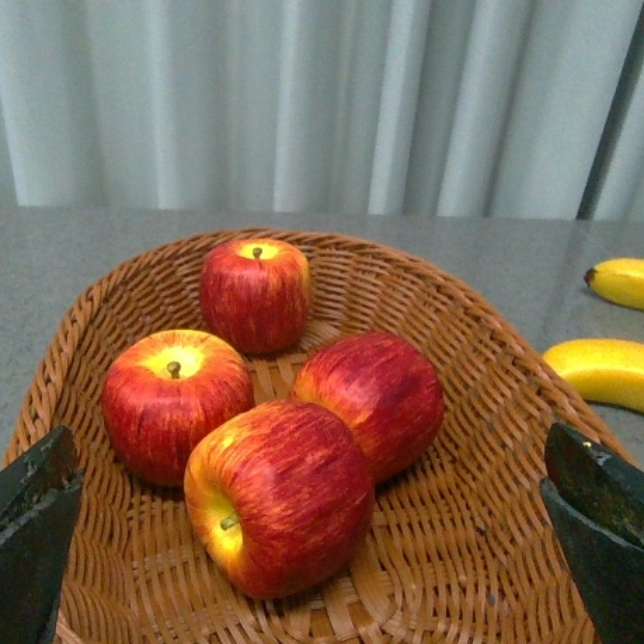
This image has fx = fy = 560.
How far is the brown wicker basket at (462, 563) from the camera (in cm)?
22.5
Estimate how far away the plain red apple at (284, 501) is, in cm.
19.9
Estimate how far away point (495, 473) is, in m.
0.26
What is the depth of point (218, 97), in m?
0.61
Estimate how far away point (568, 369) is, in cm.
33.7
